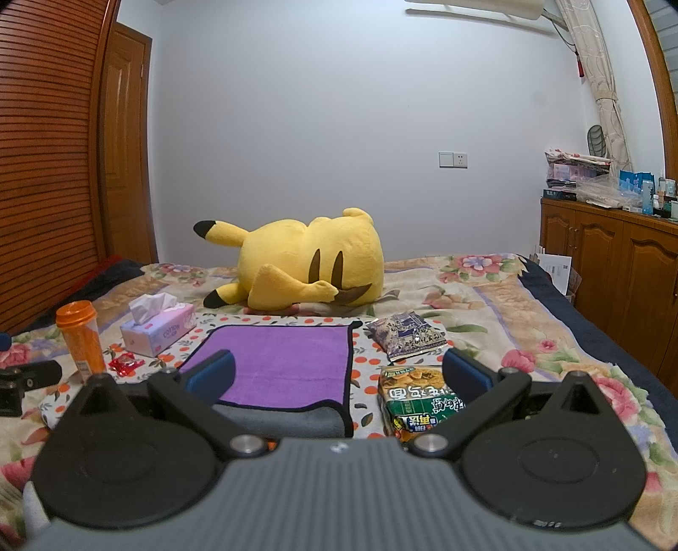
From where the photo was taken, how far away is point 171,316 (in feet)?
1.846

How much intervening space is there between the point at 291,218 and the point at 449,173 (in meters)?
0.952

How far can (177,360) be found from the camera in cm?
49.9

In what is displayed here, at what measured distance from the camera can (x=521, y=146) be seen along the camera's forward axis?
1533 mm

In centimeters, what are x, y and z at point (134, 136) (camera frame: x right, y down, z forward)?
(-134.0, -91.8, 156.4)

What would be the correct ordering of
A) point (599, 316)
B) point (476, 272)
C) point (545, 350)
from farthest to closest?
1. point (599, 316)
2. point (476, 272)
3. point (545, 350)

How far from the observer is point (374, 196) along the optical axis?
1.727 metres

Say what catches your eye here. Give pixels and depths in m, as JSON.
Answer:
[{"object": "towel", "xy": [280, 360], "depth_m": 0.505}]

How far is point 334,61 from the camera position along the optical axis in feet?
5.003

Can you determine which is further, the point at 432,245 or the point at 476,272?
the point at 432,245

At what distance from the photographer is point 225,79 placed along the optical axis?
62.78 inches

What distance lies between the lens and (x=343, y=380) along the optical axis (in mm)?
448

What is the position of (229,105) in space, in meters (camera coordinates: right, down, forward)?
(-0.683, -1.063, 1.645)

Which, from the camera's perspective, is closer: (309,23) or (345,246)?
(345,246)

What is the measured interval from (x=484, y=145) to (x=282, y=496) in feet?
6.312

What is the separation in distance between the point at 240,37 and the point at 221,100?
0.464m

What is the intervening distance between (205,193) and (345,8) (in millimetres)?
1489

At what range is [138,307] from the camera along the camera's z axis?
1.627ft
